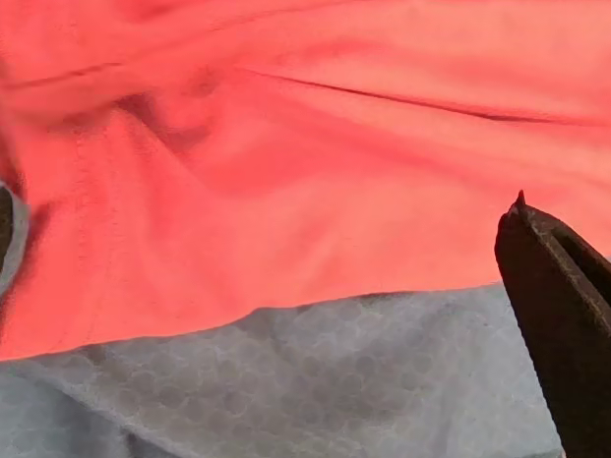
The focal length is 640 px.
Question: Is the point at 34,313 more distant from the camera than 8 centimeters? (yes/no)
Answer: Yes

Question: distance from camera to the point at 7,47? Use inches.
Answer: ~5.4 inches

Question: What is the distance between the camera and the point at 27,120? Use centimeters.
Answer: ~14.2 centimeters

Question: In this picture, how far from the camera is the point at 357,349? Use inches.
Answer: ~8.2 inches

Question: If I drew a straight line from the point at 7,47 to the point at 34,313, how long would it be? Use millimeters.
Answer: ~62 millimeters

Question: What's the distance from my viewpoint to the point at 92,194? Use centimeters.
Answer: ~15.0 centimeters

